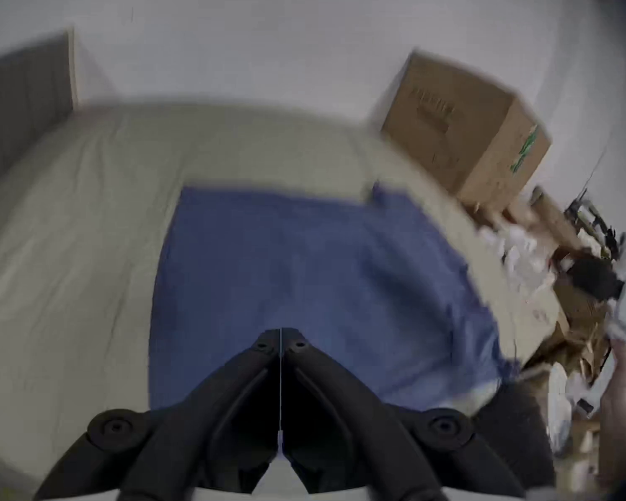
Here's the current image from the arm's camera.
Input: what is the distance from camera to the point at column 482, row 305 minus the distance to the point at column 111, row 351
Measure in centimeters.
Output: 28.2cm.
Input: What is the depth value of the point at column 156, row 134? Measure in centimeters.
Output: 48.4cm.
Input: How far off is the point at column 205, row 118 from whoever took this picture? Measure in centimeters.
Output: 61.5cm.
Input: which of the point at column 404, row 111 and the point at column 328, row 307 does the camera see from farther away
Output: The point at column 404, row 111.
Input: Checking: how far is the point at column 385, row 324 from my camera right now? Measure in centimeters.
Output: 35.1cm.
Input: What distance separates the point at column 404, row 111 from the point at column 156, row 134? Measure in centimeters.
Output: 107.0cm.
Input: I'm wondering how far the point at column 482, row 305 is from the point at column 328, row 307. Measure in centimeters.
Output: 40.7cm.
Input: I need the actual distance from the point at column 205, row 118 to the point at column 385, row 324, not the on-screen one. Measure in centimeters.
Output: 73.6cm.
